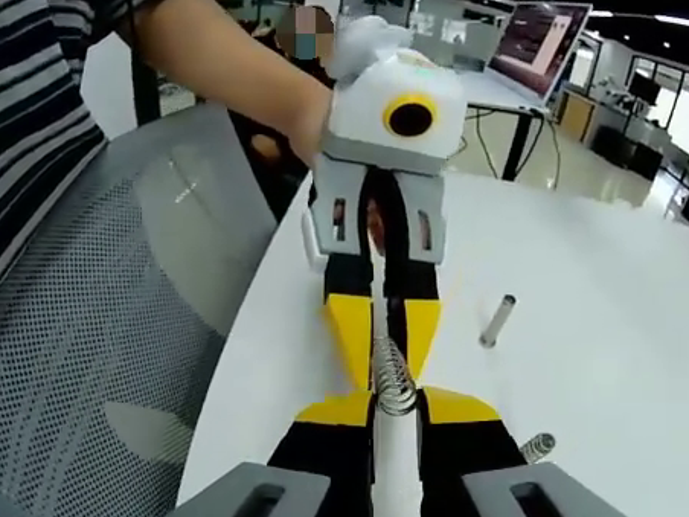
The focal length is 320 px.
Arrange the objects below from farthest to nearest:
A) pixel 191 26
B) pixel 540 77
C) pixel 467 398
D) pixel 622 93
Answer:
pixel 622 93
pixel 540 77
pixel 191 26
pixel 467 398

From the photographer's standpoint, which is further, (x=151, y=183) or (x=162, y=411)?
(x=151, y=183)

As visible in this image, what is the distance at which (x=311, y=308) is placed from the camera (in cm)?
30.3

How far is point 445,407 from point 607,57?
6.343 metres

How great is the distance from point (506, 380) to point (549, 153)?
3.863 metres

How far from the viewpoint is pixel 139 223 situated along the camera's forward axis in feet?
0.783

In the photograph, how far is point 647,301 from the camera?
0.309m

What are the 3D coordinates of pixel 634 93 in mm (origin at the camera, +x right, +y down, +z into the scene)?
(3833, -2267, 2594)

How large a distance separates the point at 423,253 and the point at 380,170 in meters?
0.059

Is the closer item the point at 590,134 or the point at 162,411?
the point at 162,411

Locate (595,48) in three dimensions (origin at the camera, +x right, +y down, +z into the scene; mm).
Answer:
(4075, -3602, 3321)

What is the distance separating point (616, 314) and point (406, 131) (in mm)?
360

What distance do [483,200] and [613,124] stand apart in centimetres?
479.5

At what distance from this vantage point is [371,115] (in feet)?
0.502

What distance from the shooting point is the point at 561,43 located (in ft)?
1.317

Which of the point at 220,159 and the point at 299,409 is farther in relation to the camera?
the point at 220,159

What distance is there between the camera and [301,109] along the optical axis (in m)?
0.226

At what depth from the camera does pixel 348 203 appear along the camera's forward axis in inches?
6.97

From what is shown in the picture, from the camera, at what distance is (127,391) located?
0.635 ft

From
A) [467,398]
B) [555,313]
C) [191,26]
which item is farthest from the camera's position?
[555,313]

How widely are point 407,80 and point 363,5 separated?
18.243 ft

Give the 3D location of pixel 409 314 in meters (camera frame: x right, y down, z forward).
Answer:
(0.033, 0.029, 0.161)

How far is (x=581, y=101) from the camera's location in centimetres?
335.3
